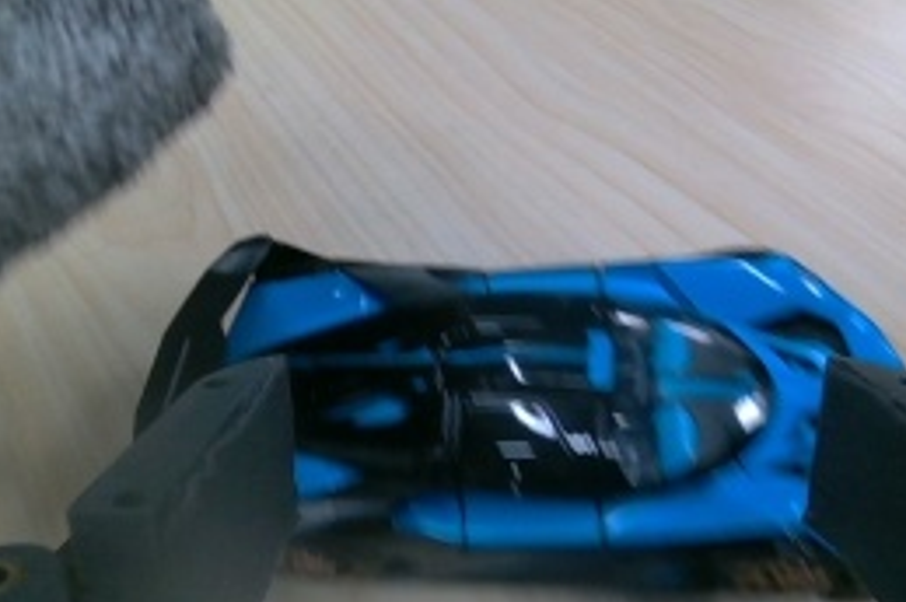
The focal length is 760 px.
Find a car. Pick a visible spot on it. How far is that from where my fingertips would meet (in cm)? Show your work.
Where the fingertips would meet: pixel (548, 400), depth ≈ 11.2 cm
Car: pixel (557, 414), depth ≈ 13.6 cm
Forward = object depth - fingertip depth = 13.6 - 11.2 = 2.4 cm
Right of the fingertips ≈ 0.4 cm
Down from the fingertips ≈ 0.4 cm
Total distance = √(forward² + right² + down²) = √(2.4² + 0.4² + 0.4²) = 2.5 cm
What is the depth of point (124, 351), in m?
0.20
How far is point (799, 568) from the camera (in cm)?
13.1
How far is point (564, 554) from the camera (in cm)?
13.2
